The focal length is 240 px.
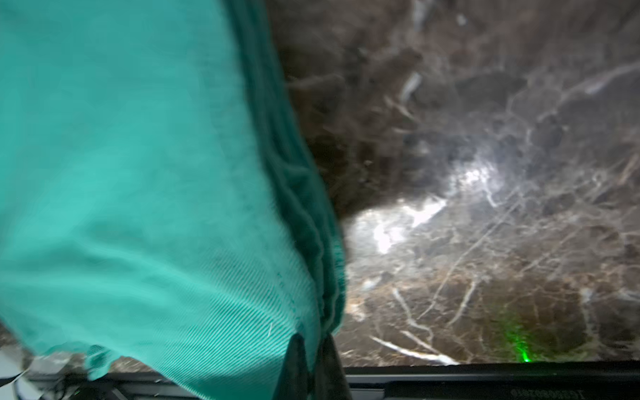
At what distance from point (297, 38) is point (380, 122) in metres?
0.050

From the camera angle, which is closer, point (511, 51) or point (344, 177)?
point (511, 51)

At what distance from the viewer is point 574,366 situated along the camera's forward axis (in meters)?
0.138

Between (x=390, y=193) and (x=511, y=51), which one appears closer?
(x=511, y=51)

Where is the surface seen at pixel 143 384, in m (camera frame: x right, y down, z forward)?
(-0.250, 0.243, 0.320)

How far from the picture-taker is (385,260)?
0.142 metres

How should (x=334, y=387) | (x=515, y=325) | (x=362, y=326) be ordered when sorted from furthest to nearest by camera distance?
1. (x=362, y=326)
2. (x=515, y=325)
3. (x=334, y=387)

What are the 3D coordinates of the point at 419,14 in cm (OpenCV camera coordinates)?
(3.7, -6.5, 9.2)

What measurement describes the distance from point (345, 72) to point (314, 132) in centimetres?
2.9

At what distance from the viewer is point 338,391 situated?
63mm

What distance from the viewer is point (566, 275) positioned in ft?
0.391

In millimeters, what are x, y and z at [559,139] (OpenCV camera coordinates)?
(93, -22, 98)

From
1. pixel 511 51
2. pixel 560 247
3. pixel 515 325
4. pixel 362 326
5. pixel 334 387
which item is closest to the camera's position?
pixel 334 387

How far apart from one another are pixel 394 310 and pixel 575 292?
86 mm

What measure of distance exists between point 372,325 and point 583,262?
0.368 ft

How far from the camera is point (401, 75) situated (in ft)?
0.334

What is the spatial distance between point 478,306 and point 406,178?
83 mm

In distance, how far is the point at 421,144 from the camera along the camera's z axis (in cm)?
11.1

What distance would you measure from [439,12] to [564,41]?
42 millimetres

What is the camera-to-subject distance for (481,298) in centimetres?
13.6

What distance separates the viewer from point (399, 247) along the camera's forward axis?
0.446 feet

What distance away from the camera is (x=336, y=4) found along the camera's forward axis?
0.097 meters
